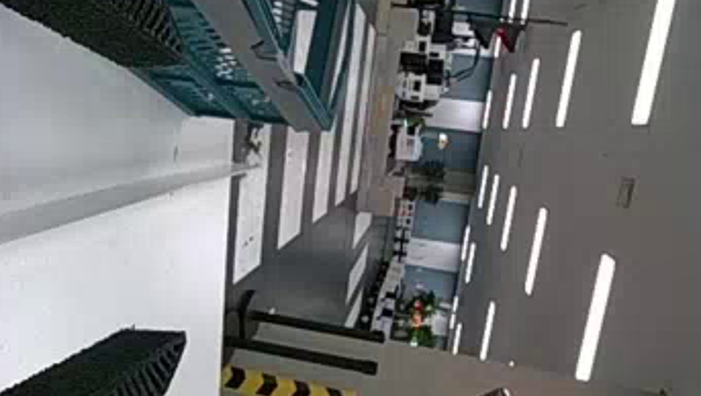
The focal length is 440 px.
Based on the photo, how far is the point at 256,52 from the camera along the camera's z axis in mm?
305

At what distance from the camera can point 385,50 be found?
684.7 cm

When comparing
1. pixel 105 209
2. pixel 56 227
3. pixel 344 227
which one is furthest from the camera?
pixel 344 227

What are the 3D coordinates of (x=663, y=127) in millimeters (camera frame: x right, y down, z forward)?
(2353, -531, 3288)

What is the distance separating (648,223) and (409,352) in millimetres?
2042

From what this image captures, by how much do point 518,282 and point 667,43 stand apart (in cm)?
443.1

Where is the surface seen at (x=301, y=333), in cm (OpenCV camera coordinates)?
(-34.7, 96.8, 315.1)

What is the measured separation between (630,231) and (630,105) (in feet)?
3.876

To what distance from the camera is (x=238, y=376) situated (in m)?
2.498

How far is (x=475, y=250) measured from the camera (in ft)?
39.664

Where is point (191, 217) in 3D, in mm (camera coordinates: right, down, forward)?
(-188, 23, 525)

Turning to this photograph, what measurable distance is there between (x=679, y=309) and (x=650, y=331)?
0.365 meters

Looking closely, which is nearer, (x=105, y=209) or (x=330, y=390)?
(x=105, y=209)

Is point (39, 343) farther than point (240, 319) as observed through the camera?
No

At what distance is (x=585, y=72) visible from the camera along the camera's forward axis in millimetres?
5294

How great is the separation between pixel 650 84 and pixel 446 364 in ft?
9.145

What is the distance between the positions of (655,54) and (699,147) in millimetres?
1121

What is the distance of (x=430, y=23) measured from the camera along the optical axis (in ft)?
28.315

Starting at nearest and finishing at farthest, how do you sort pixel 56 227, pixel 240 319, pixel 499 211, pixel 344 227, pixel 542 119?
pixel 56 227 < pixel 240 319 < pixel 344 227 < pixel 542 119 < pixel 499 211

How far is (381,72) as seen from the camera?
681.3cm

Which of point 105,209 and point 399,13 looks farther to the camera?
point 399,13

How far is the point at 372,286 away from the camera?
10.753 metres

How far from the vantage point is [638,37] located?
3.962m
